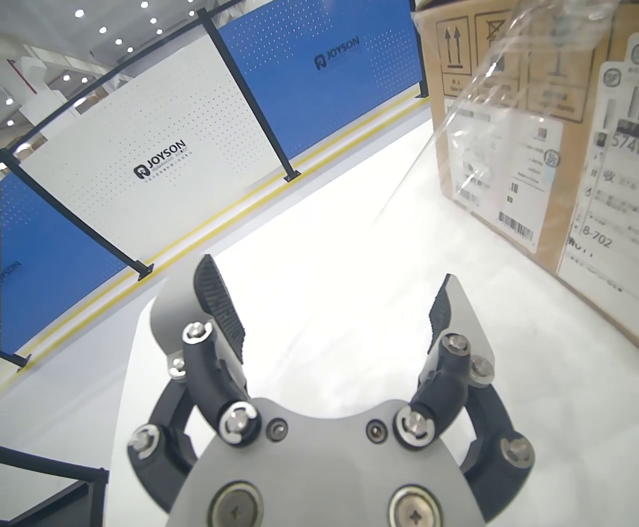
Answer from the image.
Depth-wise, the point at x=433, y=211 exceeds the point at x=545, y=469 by 0.15 m.
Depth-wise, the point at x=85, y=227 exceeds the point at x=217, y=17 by 0.22 m.
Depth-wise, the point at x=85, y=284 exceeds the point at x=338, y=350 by 1.57 m.
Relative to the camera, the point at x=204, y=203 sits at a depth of 1.95 m.
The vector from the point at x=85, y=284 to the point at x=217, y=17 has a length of 2.13 m.
